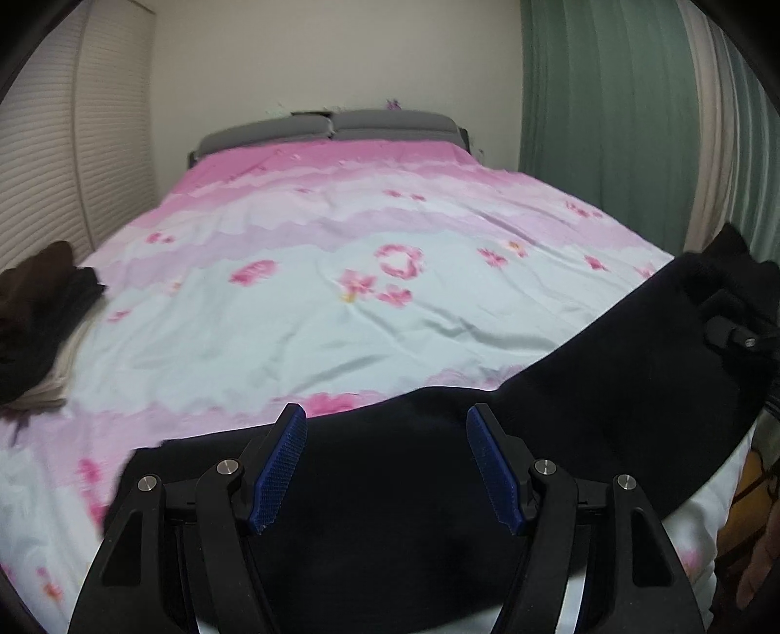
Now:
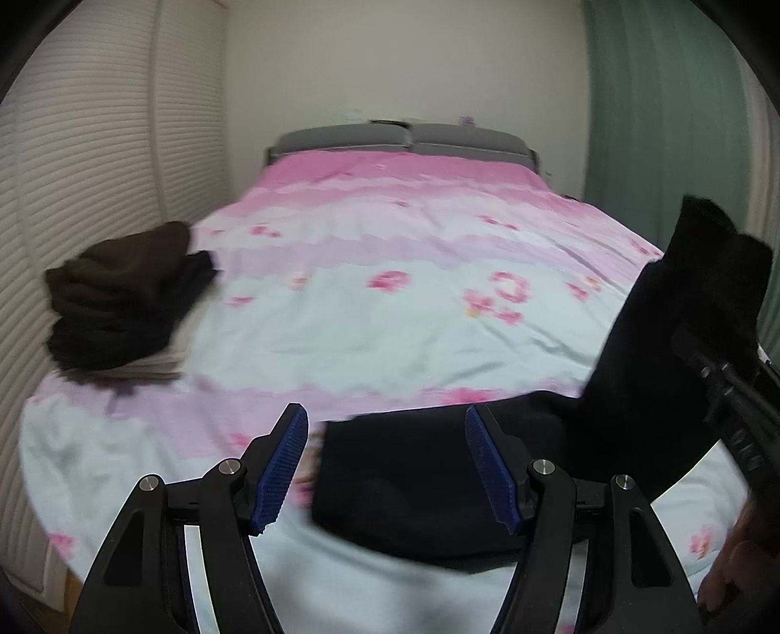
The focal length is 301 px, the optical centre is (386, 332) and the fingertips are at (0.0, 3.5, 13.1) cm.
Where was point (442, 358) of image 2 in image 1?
[298, 358]
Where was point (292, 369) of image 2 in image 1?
[144, 386]
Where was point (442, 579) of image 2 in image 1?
out of view
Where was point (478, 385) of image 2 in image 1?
[342, 388]
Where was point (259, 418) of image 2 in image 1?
[109, 443]
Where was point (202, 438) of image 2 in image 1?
[68, 466]
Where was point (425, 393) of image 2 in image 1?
[272, 405]
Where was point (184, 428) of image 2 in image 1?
[58, 456]
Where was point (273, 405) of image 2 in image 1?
[123, 428]
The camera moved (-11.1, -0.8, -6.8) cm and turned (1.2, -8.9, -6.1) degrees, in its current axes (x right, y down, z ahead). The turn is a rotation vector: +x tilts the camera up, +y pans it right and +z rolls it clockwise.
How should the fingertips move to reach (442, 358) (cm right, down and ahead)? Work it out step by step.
Match in image 1: (298, 358)
Lens distortion: small
With the camera's turn undone = (298, 358) rotated by (-1.2, 8.9, 6.1) degrees = (344, 357)
Disparity in x = 344 − 442 = -98 px
Pixels from centre = 344 − 386 = -42 px
Depth = (focal length × move right − pixels from centre × move ahead) ÷ disparity = (301 × (-11.1) − (-42) × (-6.8)) ÷ (-98) = (-3341.1 − 285.6) ÷ (-98) = -3626.7 ÷ (-98) = 37.0 cm
Right of the camera ≈ 7.0 cm
Down from the camera ≈ 3.3 cm
From the fingertips = (right, down, depth) − fingertips = (7.0, 3.3, 37.0) − (0.0, 3.5, 13.1) = (7.0, -0.2, 23.9) cm
Between the fingers? no
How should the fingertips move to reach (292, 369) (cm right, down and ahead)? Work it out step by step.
Match in image 1: (144, 386)
Lens distortion: too large to triangulate
Depth by eye ≈ 34.6 cm
Right of the camera ≈ -11.2 cm
Down from the camera ≈ 4.5 cm
From the fingertips = (right, down, depth) − fingertips = (-11.2, 4.5, 34.6) − (0.0, 3.5, 13.1) = (-11.2, 1.0, 21.5) cm
Between the fingers? no
